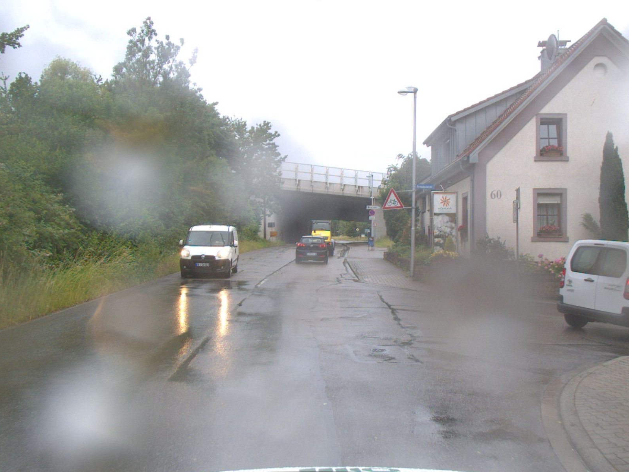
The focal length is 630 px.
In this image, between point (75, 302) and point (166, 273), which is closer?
point (75, 302)

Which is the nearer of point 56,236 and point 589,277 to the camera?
point 589,277

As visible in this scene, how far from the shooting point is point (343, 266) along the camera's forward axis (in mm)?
31104

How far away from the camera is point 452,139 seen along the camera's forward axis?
2767 cm

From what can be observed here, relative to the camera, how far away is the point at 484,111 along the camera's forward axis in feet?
88.2

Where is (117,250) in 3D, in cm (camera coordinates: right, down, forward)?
(-543, 38, 1750)

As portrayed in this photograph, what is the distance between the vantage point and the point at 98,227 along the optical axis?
1771 cm

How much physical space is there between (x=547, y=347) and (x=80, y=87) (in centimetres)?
2467

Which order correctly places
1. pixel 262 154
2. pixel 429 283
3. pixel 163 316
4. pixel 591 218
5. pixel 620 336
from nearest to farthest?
1. pixel 163 316
2. pixel 620 336
3. pixel 429 283
4. pixel 591 218
5. pixel 262 154

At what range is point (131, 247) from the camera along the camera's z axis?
19601 mm

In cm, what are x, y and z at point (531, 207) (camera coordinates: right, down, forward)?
(794, -99, 2323)

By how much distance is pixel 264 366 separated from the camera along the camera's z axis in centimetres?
719

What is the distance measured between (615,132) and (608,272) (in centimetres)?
1282

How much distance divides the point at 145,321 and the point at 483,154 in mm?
16104

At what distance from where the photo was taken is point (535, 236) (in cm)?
2319

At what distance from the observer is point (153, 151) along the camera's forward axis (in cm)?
2521

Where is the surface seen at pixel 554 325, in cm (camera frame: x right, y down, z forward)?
(482, 172, 1276)

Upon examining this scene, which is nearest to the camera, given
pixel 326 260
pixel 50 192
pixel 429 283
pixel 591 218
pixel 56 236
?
pixel 56 236

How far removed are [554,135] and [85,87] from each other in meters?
20.1

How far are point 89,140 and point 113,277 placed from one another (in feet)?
39.2

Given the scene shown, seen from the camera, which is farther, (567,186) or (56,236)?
(567,186)

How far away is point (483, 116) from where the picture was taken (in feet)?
88.1

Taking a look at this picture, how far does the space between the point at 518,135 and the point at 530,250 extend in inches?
158
